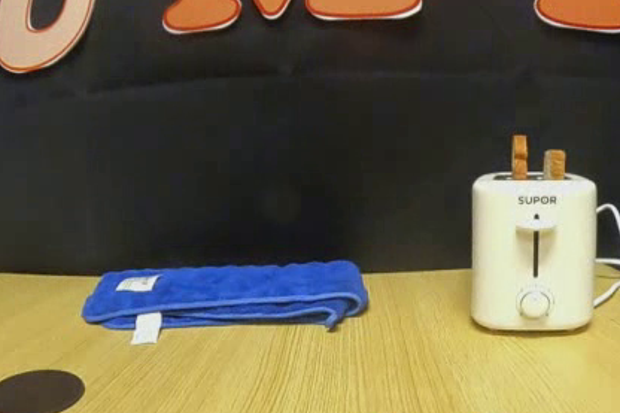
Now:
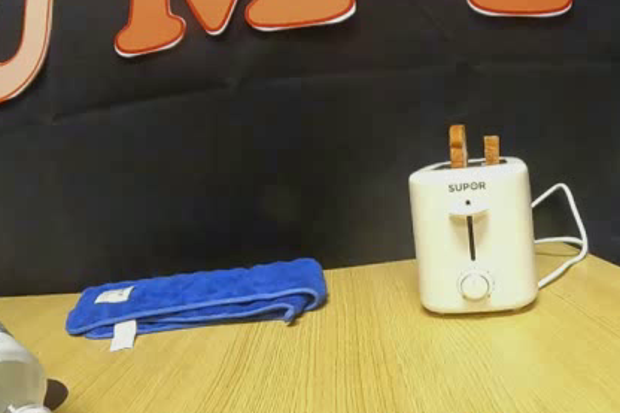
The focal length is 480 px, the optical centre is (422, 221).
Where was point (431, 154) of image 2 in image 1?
[490, 163]
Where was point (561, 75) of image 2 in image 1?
[619, 92]
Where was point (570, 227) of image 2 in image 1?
[617, 249]
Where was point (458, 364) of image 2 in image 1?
[518, 383]
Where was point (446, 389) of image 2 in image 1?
[509, 409]
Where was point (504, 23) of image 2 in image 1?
[569, 35]
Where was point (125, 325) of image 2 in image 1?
[149, 317]
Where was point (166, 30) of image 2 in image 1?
[219, 10]
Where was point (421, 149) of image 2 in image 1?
[479, 157]
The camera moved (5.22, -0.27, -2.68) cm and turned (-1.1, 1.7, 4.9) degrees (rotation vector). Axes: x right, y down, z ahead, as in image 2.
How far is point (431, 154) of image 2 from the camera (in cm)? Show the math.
In image 1: (490, 163)
Lens distortion: too large to triangulate
Depth by eye ≈ 79.3 cm
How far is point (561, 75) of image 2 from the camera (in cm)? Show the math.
In image 1: (619, 92)
Lens distortion: too large to triangulate
Depth by eye ≈ 80.1 cm
